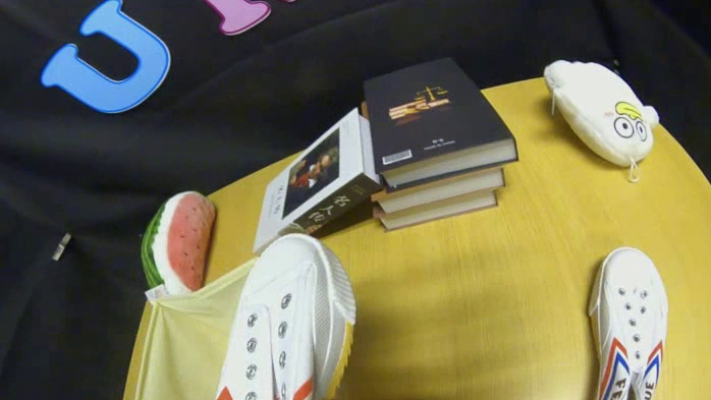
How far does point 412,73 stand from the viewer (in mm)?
555

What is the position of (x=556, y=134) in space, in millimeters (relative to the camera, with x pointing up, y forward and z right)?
(144, 475, 333)

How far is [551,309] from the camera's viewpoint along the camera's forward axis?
0.308 meters

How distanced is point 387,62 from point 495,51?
0.267 meters

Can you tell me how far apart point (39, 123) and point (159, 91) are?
1.370 feet

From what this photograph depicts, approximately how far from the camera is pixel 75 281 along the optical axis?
86.1cm

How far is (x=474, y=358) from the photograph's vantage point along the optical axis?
309 millimetres

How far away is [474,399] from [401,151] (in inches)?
13.14

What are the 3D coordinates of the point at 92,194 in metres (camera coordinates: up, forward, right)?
(0.075, 0.851, -0.839)

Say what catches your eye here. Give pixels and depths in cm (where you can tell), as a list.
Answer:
- open cream fabric storage box (176,382): 31.0 cm
- wooden table (477,322): 34.0 cm
- watermelon-slice toy (180,240): 60.7 cm
- white plush pouch (604,114)
- white canvas shoe (282,331)

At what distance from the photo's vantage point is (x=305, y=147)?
2.849 ft

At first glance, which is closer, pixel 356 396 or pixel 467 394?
pixel 467 394

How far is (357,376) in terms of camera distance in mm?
351

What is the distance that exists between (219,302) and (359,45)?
0.650m

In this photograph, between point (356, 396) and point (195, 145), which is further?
point (195, 145)

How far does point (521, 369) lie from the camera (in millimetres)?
276

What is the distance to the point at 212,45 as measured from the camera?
0.628m

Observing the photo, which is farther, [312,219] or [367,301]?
[312,219]
